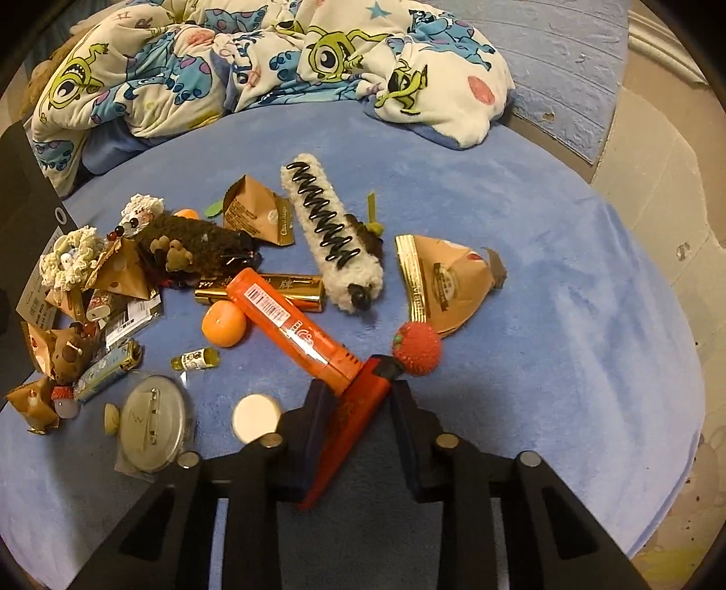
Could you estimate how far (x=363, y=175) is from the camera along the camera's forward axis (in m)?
0.226

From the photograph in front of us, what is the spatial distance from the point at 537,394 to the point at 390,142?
0.930ft

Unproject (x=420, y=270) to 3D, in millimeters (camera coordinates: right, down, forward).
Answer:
(32, -22, 141)

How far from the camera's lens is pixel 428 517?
3.59 inches

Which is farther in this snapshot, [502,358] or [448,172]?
[448,172]

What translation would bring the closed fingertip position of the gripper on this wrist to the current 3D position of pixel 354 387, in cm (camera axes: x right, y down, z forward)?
(-0.3, -0.4, -1.1)

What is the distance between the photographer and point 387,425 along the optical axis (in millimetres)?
116

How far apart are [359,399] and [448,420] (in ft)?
0.139

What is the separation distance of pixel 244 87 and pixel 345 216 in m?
0.565

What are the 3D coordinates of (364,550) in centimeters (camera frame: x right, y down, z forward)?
(0.2, 9.9, 8.4)

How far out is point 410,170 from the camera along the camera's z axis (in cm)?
22.8

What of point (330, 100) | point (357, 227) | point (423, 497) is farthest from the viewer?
point (330, 100)

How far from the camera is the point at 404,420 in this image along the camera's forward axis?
87 mm

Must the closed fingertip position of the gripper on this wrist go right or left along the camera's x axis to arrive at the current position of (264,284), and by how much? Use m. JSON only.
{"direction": "left", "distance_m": 0.049}

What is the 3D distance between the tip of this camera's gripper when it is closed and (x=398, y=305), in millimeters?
50

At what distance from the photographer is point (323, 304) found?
14.9cm

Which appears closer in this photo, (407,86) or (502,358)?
(502,358)

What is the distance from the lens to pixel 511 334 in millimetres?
134

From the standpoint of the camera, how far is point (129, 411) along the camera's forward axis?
0.110 metres

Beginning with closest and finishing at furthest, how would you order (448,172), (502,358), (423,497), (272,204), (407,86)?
(423,497) → (502,358) → (272,204) → (448,172) → (407,86)

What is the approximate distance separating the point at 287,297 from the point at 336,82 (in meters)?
0.560

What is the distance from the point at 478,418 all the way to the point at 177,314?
0.600ft

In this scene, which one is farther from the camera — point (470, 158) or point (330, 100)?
point (330, 100)

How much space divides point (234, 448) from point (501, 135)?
0.448m

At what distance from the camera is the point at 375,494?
99mm

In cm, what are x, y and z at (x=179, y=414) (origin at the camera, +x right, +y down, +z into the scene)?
(-8.9, 5.1, 11.2)

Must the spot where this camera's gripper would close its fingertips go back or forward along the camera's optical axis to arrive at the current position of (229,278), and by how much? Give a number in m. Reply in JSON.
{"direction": "forward", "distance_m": 0.022}
